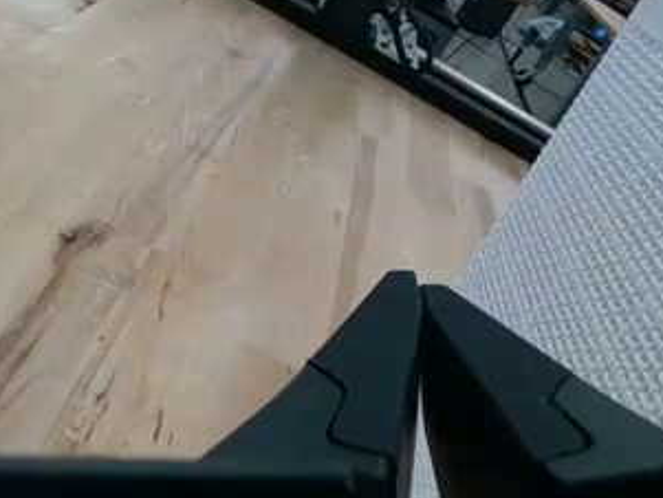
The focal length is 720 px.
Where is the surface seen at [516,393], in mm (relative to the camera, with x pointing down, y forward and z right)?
(14, 70, 18)

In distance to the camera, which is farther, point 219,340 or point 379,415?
point 219,340

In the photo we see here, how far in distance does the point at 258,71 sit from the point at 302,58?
84 millimetres

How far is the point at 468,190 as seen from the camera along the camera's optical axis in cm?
58.3

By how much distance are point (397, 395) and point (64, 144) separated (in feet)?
1.059

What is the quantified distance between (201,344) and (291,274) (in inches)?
3.27

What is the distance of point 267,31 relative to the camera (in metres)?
0.627

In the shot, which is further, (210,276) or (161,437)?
(210,276)

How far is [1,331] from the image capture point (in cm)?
25.4

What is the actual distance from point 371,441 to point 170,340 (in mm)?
242

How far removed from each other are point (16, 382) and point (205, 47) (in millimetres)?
349

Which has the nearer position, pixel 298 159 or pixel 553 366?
pixel 553 366

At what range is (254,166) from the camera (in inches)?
17.12

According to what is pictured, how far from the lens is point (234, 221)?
1.241 feet

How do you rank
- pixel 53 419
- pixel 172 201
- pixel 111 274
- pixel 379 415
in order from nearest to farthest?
pixel 379 415 → pixel 53 419 → pixel 111 274 → pixel 172 201

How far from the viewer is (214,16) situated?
23.14 inches

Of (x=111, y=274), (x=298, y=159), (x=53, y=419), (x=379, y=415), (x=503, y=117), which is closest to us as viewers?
(x=379, y=415)

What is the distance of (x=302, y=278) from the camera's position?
1.219 ft

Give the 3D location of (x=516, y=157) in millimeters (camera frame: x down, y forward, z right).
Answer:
(-94, 725, 188)

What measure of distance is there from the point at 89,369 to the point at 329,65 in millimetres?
443

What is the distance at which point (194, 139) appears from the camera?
1.385ft

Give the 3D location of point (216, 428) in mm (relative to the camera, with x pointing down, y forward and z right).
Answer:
(66, 271, -42)

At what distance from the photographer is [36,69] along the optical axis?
1.283 feet
